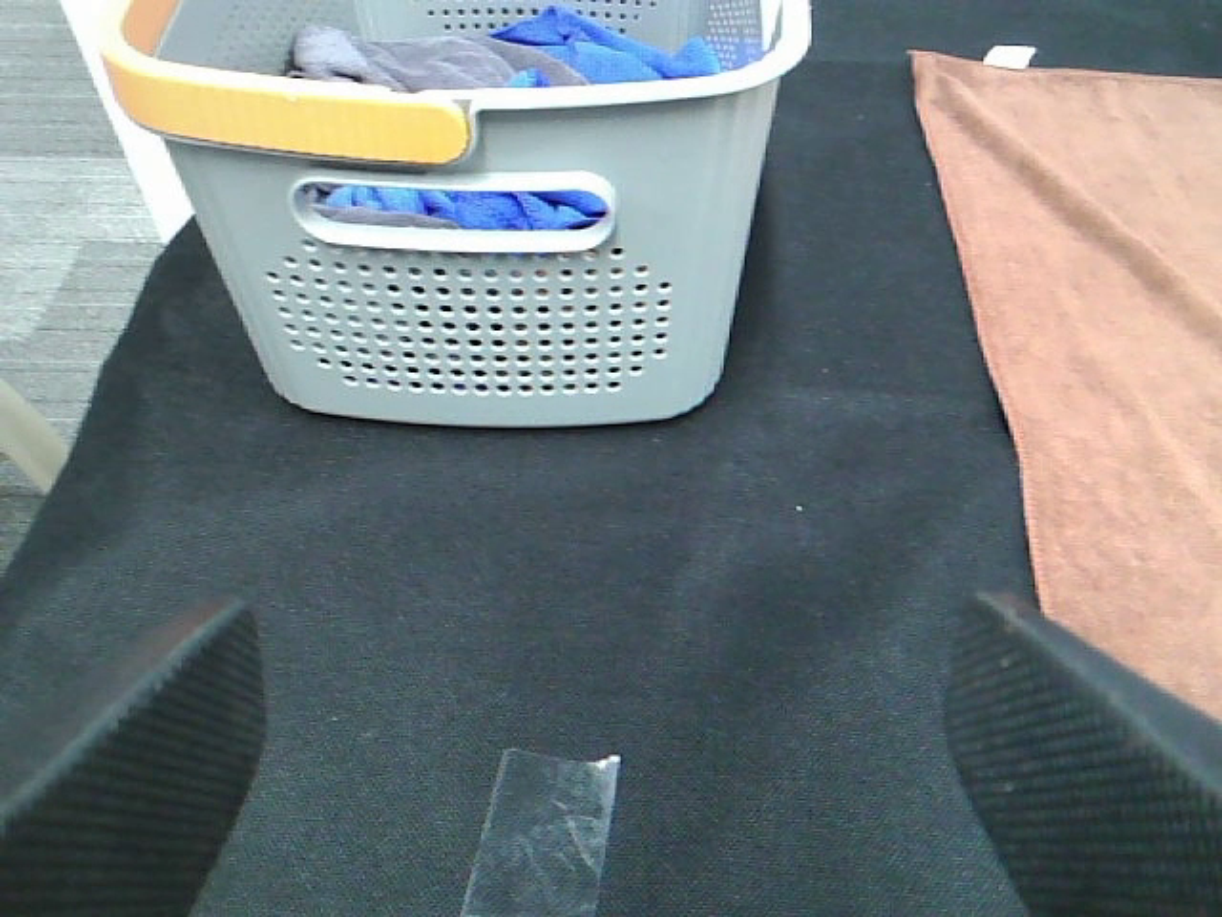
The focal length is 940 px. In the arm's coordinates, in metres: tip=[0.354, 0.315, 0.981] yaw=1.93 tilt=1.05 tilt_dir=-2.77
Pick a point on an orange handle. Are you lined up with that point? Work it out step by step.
Orange handle: pixel (289, 106)
Spot straight below the gripper: below the picture
Gap right in the picture ≈ -0.111 m
Gap up in the picture ≈ 0.246 m
Picture right, in the arm's axes = (cos(yaw), sin(yaw)) = (cos(1.93), sin(1.93)) = (-0.352, 0.936)
Picture up, in the arm's axes = (-sin(yaw), cos(yaw)) = (-0.936, -0.352)
Move = gap right · picture right + gap up · picture up = -0.111 · (-0.352, 0.936) + 0.246 · (-0.936, -0.352) = (-0.191, -0.190) m
New position = tip + move = (0.354, 0.315) + (-0.191, -0.190) = (0.163, 0.125) m
Length of the move = √((-0.191)² + (-0.190)²) = 0.269 m
Lined up (within 0.02 m)? 0.269 ≥ 0.02, so no
